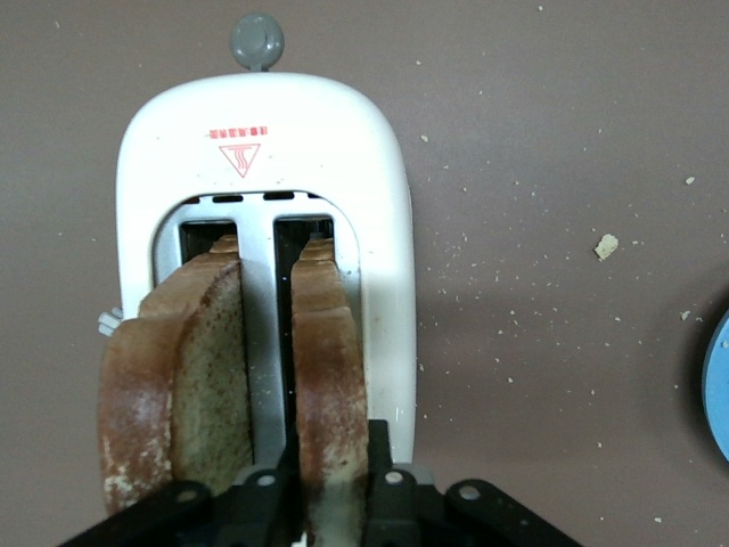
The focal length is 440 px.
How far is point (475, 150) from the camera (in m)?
0.329
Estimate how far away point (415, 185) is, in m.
0.335
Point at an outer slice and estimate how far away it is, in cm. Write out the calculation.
Position in the image: (327, 353)
Endpoints: (296, 394), (364, 391)
Size in the image = √((364 − 296)² + (394 − 391)²) = 68 px
Real size ≈ 1.8 cm
Distance from the camera = focal length × real size / size in the image = 440 × 1.8 / 68 = 11.6 cm
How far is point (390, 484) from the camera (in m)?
0.115
